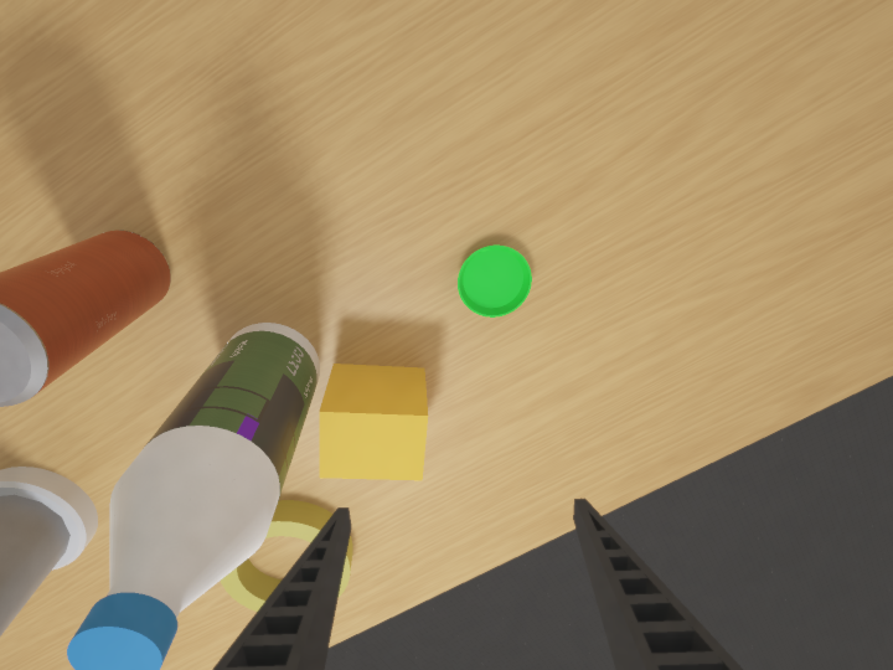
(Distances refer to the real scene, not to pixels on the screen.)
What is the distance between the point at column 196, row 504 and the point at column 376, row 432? 12.7 centimetres
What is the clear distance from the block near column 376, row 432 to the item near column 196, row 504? 0.9 centimetres
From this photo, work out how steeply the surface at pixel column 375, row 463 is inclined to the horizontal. 0 degrees
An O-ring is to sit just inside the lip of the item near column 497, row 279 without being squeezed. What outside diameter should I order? 4.9 centimetres
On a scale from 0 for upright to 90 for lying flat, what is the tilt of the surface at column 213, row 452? 0 degrees
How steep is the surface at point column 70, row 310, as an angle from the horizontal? 90 degrees
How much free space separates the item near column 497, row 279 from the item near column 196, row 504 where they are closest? 11.2 centimetres
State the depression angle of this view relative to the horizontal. 66 degrees
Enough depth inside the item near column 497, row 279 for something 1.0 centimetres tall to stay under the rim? no
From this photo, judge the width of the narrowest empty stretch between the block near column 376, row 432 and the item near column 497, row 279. 5.8 centimetres
